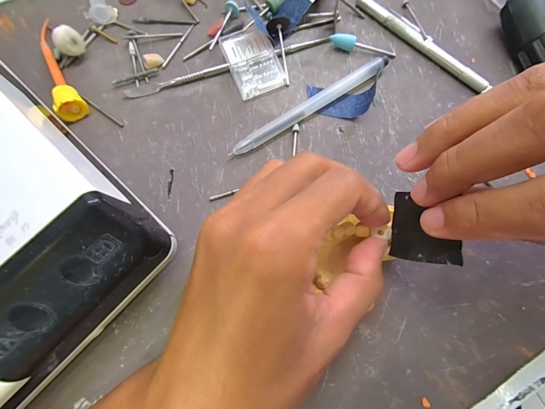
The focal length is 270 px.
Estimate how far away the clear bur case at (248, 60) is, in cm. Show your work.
Edge pixels: (240, 31), (266, 92)
Physical size across the view ≈ 4.7 cm
Size in the image = √((266 - 240)² + (92 - 31)²) = 66 px
Depth = focal length × physical size / size in the image = 270 × 4.7 / 66 = 19.2 cm
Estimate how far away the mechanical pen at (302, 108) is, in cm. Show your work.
Edge pixels: (231, 155), (388, 59)
Physical size across the view ≈ 12.5 cm
Size in the image = √((388 - 231)² + (155 - 59)²) = 184 px
Depth = focal length × physical size / size in the image = 270 × 12.5 / 184 = 18.3 cm
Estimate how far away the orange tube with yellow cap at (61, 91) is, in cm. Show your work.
Edge pixels: (41, 27), (83, 118)
Physical size across the view ≈ 6.9 cm
Size in the image = √((83 - 41)² + (118 - 27)²) = 100 px
Depth = focal length × physical size / size in the image = 270 × 6.9 / 100 = 18.6 cm
